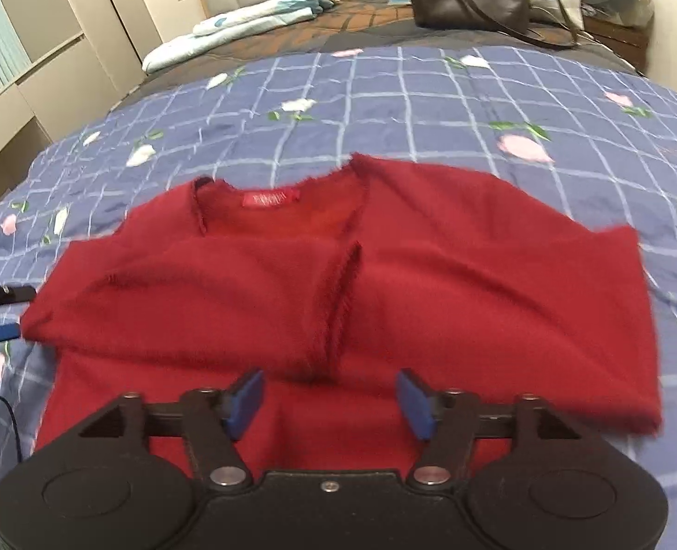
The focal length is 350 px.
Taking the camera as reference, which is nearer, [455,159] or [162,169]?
[455,159]

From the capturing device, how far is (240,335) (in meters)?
0.224

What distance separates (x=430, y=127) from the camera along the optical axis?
34.1 cm

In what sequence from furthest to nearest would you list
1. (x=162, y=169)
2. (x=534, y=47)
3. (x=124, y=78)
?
(x=124, y=78)
(x=534, y=47)
(x=162, y=169)

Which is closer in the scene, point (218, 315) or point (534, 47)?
point (218, 315)

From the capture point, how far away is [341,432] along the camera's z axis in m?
0.178

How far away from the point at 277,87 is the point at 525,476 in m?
0.540

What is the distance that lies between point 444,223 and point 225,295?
167 mm

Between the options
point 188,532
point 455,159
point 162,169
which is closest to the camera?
point 188,532

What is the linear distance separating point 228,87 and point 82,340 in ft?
1.489

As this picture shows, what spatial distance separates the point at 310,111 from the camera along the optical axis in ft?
1.320

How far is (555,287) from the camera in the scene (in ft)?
0.620

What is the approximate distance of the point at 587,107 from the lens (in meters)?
0.336

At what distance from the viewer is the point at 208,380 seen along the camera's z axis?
0.696ft

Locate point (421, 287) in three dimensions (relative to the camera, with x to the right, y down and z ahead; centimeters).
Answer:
(5.0, 0.7, 20.6)

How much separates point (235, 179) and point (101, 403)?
10.05 inches

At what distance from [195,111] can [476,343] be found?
52.4 cm

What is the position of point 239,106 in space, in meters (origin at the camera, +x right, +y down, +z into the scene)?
(-0.143, -0.249, 0.455)

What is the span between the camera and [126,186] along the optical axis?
414mm

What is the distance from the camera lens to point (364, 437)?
0.175 metres

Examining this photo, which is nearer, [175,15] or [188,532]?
[188,532]

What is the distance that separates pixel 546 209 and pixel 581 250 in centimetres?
5.6

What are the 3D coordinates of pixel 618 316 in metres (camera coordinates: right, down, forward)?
(0.179, 0.023, 0.168)
